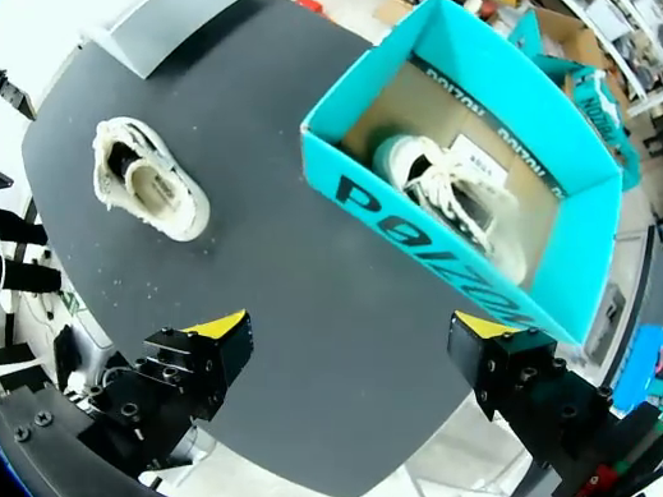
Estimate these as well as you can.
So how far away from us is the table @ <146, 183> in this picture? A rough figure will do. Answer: 30 cm
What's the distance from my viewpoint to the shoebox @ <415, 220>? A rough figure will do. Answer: 22 cm
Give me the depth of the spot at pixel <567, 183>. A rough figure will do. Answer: 32 cm
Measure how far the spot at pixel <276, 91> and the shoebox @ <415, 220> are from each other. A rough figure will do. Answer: 30 cm
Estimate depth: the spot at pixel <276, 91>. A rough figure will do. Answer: 35 cm
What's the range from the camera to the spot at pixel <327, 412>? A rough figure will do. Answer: 34 cm
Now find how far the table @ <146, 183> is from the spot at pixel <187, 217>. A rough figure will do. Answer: 9 cm
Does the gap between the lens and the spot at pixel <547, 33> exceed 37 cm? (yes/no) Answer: yes
